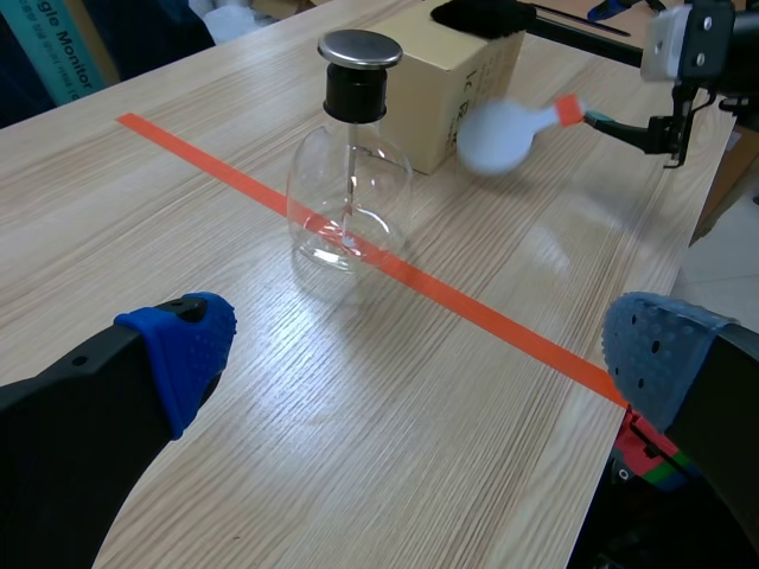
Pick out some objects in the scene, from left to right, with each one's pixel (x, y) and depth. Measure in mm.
- clear glass pump bottle: [349, 195], 317 mm
- beige cardboard box: [442, 74], 376 mm

